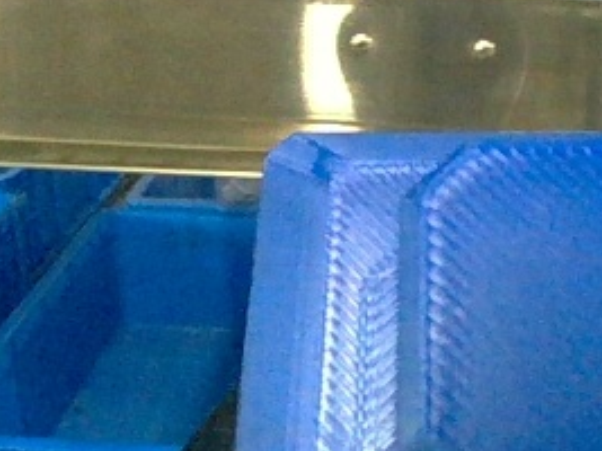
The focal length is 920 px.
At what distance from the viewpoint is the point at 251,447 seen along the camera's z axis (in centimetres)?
6.5

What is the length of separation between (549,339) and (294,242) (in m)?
0.019

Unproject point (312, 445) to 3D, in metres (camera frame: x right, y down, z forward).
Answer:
(0.001, 0.015, 0.064)

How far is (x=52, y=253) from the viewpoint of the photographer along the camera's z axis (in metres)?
1.251

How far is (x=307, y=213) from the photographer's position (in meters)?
0.067

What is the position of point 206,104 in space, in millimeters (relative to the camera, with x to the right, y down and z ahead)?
(-43, -57, 440)

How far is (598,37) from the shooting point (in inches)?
15.43

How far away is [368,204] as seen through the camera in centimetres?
6.6

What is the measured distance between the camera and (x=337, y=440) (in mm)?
63

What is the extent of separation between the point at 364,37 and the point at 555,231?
0.363 m

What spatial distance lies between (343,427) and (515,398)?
0.039 ft

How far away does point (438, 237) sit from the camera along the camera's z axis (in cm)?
6.3

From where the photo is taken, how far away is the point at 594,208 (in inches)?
2.46

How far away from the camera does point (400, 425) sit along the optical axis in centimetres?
5.9

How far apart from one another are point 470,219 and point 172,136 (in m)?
0.397

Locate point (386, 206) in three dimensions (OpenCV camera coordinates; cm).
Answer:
(0.6, -0.1, 6.6)
